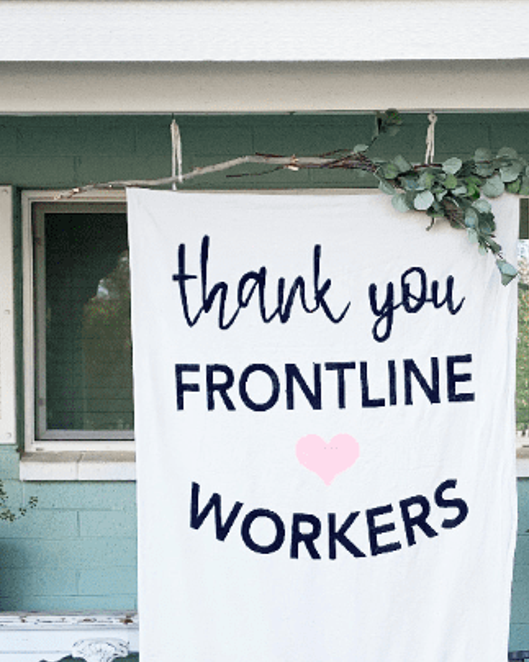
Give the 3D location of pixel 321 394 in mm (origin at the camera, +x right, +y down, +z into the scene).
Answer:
(168, 184, 4223)

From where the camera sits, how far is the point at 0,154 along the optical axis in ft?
19.3

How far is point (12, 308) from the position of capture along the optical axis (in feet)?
19.0

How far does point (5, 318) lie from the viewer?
19.0 feet

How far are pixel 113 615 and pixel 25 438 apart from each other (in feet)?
2.71

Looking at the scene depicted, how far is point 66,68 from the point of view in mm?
4253

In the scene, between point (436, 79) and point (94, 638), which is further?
point (94, 638)

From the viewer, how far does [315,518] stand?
13.8 ft

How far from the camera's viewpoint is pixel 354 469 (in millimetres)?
4201

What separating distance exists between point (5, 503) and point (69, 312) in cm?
81

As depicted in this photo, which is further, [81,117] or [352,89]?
[81,117]

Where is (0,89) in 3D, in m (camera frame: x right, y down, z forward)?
(-0.75, -0.69, 4.28)

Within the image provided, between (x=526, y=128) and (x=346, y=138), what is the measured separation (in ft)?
2.33

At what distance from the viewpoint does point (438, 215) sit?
4182 mm

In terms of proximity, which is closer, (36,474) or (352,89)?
(352,89)

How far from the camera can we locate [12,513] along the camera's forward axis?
227 inches

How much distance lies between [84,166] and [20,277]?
20.1 inches

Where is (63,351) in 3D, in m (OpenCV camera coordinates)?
(-0.81, 0.09, 5.92)

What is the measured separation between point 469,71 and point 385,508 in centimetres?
128

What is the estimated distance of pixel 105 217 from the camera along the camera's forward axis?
19.5 feet

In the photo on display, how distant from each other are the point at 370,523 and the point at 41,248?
7.53 feet
